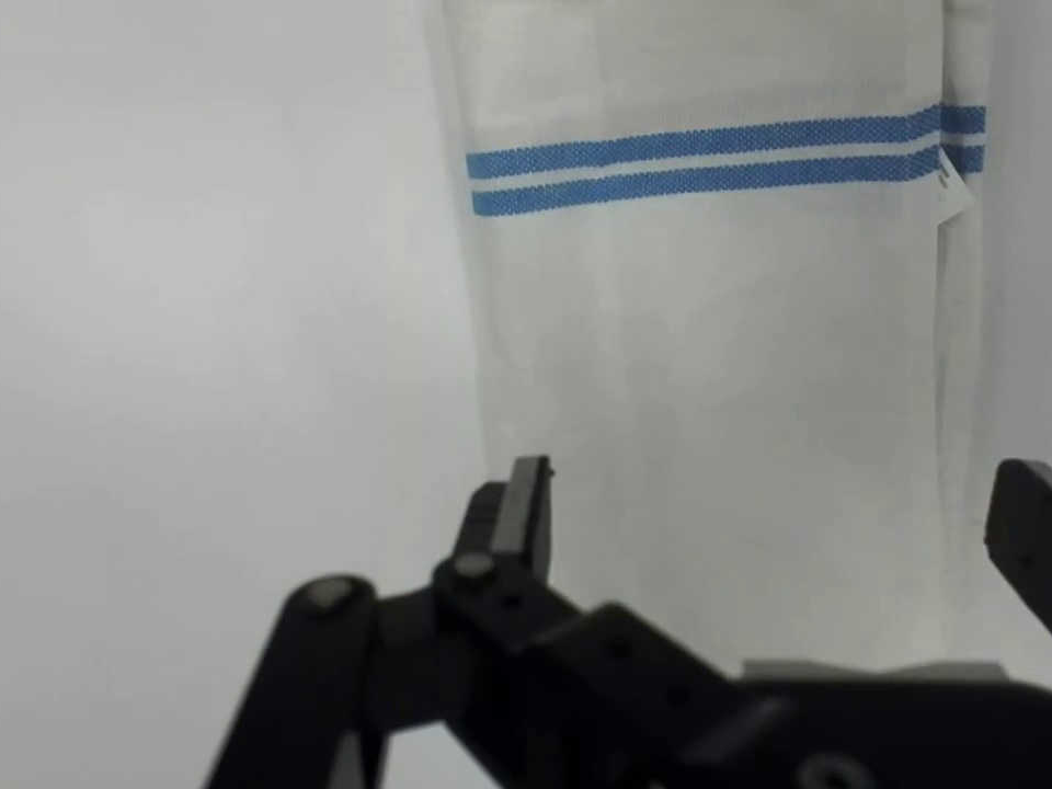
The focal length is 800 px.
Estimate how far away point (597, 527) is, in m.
0.383
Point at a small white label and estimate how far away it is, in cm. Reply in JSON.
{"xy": [958, 201], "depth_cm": 31.6}
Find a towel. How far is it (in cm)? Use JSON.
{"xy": [715, 250], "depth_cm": 33.7}
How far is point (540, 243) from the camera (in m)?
0.345
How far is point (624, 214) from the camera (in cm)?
33.6
